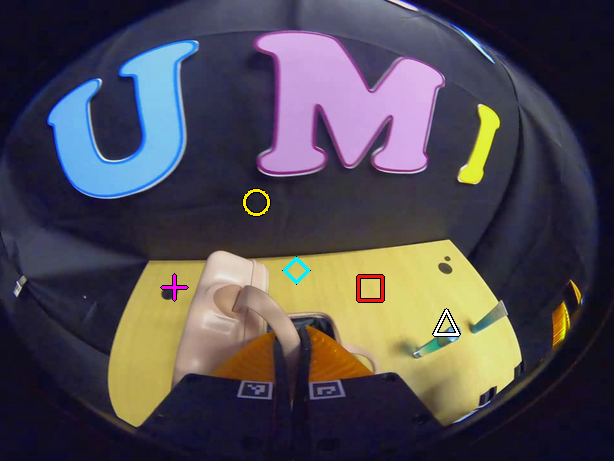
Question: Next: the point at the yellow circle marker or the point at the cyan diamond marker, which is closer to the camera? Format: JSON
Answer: {"answer": "point at the yellow circle marker"}

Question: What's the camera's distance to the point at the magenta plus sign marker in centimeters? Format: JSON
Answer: {"answer_cm": 44.9}

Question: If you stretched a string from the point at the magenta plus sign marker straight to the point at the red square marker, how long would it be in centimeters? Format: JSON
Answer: {"answer_cm": 52.1}

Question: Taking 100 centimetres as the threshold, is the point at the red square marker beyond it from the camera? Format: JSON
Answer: {"answer": false}

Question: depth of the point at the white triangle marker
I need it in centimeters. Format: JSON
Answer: {"answer_cm": 38.9}

